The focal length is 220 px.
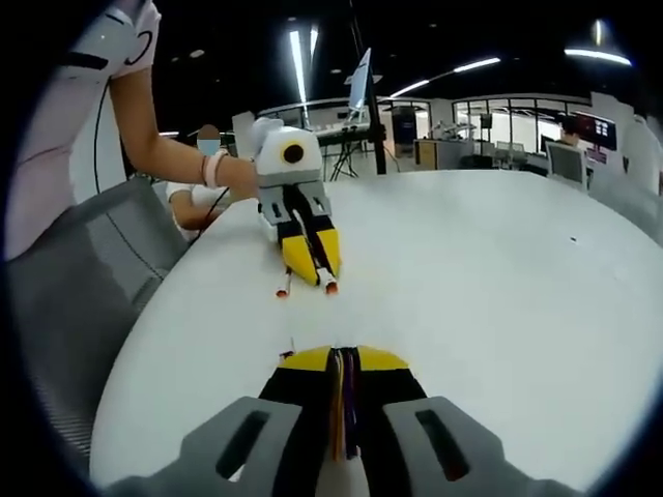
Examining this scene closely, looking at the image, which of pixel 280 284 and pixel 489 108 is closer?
pixel 280 284

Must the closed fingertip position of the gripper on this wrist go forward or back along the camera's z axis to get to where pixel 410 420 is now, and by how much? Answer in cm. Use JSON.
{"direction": "back", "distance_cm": 7.5}

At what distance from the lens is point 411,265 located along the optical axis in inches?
8.16

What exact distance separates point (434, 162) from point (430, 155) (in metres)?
0.20

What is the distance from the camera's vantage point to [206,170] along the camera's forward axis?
0.27 metres

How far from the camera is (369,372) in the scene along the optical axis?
0.09 m

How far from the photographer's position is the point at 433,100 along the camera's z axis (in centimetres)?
500.0

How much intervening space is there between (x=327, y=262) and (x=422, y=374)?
0.12 meters

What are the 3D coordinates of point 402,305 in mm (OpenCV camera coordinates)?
(50, 42, 162)

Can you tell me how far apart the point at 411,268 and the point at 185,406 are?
22.4 centimetres

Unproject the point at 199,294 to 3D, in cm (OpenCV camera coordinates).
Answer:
(-15.4, 4.7, 20.3)

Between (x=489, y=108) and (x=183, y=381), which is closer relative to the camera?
(x=183, y=381)

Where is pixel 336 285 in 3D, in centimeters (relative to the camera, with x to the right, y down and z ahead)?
(-0.2, 2.9, 19.3)

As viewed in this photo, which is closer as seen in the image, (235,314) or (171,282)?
(235,314)

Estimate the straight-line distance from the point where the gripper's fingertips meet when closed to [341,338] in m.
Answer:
0.02

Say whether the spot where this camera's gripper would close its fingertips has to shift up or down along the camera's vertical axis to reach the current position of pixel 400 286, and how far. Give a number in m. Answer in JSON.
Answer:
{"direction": "up", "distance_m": 0.026}

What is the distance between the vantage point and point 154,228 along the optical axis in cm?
25.8

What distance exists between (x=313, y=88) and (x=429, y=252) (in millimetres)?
5943

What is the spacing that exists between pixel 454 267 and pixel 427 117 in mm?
6930

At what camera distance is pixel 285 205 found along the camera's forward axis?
0.791ft

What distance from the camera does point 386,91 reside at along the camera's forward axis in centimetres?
502.0

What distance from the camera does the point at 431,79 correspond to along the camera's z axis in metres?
3.99

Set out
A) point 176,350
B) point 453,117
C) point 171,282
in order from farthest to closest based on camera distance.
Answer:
point 453,117 > point 171,282 > point 176,350

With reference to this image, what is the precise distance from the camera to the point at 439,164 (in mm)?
4217

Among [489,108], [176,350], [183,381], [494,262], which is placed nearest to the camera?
[183,381]

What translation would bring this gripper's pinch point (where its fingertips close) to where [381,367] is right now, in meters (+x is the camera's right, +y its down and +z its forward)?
(0.009, -0.002, -0.037)

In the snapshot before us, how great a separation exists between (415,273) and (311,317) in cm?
10.3
